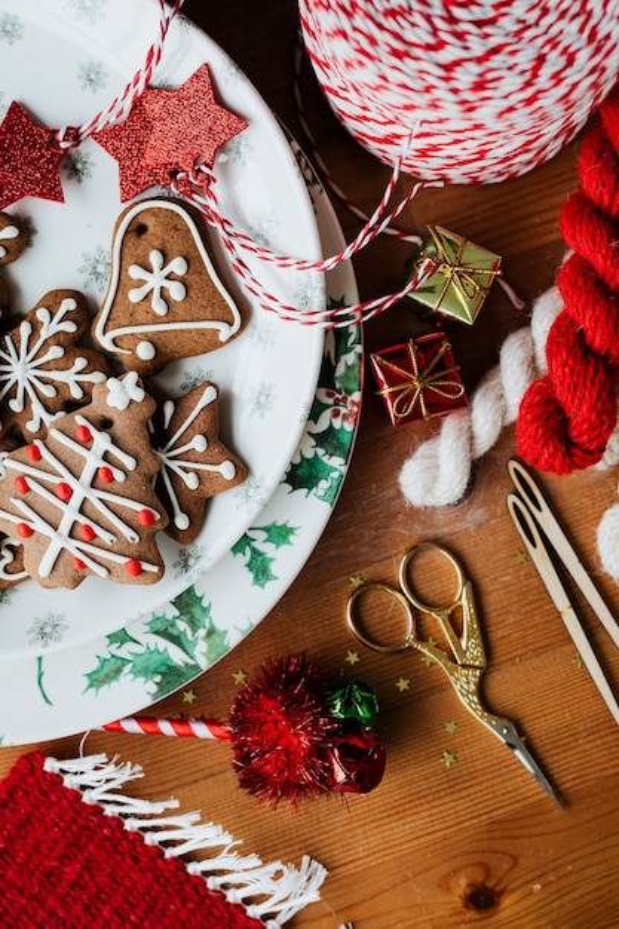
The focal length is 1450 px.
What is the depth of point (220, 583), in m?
0.477
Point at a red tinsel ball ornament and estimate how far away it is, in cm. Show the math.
Location: (284, 732)
Edge pixels: (276, 803), (288, 658)
Size in the image = √((288 - 276)² + (803 - 658)²) = 145 px
True size ≈ 4.8 cm
Distance = focal length · true size / size in the image = 1450 · 4.8 / 145 = 48.0 cm
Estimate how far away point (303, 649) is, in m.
0.497
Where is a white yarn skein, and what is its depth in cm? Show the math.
Location: (480, 416)
Edge pixels: (414, 505), (560, 296)
Size in the image = √((560 - 414)² + (505 - 296)²) = 255 px
True size ≈ 8.3 cm
Distance = focal length · true size / size in the image = 1450 · 8.3 / 255 = 47.2 cm
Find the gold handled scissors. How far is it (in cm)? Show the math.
Location: (459, 646)
Edge pixels: (400, 563), (560, 803)
Size in the image = √((560 - 400)² + (803 - 563)²) = 288 px
True size ≈ 9.8 cm
Distance = focal length · true size / size in the image = 1450 · 9.8 / 288 = 49.3 cm
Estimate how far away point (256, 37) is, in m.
0.482
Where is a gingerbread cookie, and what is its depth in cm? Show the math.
Location: (164, 290)
Edge pixels: (158, 201), (164, 367)
Size in the image = √((164 - 158)² + (367 - 201)²) = 166 px
True size ≈ 5.2 cm
Distance = focal length · true size / size in the image = 1450 · 5.2 / 166 = 45.4 cm
